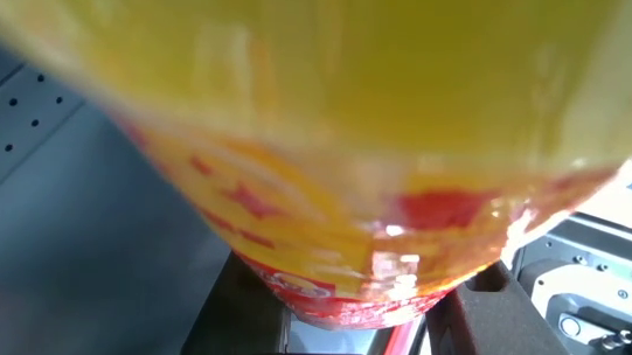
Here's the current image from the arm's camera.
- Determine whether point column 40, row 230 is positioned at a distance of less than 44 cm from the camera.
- yes
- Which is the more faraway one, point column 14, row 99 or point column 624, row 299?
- point column 624, row 299
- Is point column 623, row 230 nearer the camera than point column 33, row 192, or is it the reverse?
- point column 33, row 192
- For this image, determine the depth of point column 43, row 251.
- roughly 24.7 cm
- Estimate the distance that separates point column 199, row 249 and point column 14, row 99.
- roughly 15.9 cm
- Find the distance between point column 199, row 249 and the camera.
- roughly 26.6 cm
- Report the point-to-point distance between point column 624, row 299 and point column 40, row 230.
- roughly 49.5 cm
